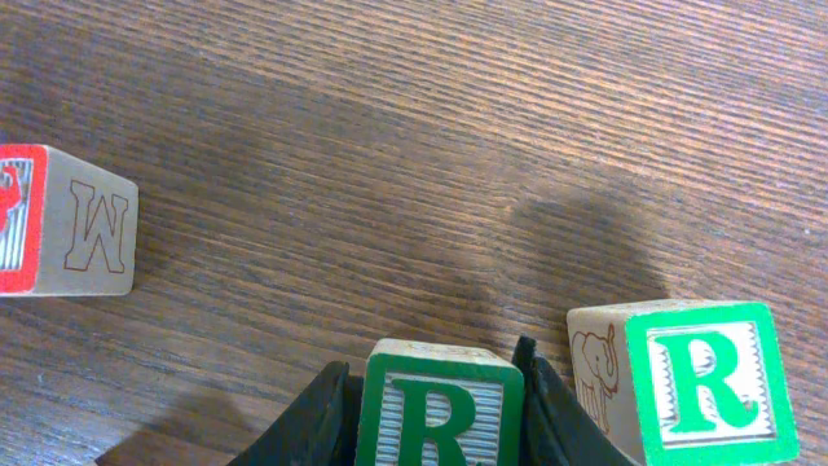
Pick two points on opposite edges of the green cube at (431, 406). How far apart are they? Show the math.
Actual span ≈ 2.8 cm
Endpoints: (362, 401), (521, 414)
Span in pixels = √((521 − 362)² + (414 − 401)²) = 160 px
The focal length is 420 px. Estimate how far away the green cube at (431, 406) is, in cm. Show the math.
Distance from the camera = focal length × actual span / span in pixels = 420 × 2.8 / 160 = 7.3 cm
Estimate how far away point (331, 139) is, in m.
0.126
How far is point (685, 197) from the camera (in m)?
0.126
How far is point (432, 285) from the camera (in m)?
0.120
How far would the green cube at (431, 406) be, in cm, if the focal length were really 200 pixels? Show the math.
Distance from the camera = focal length × actual span / span in pixels = 200 × 2.8 / 160 = 3.5 cm
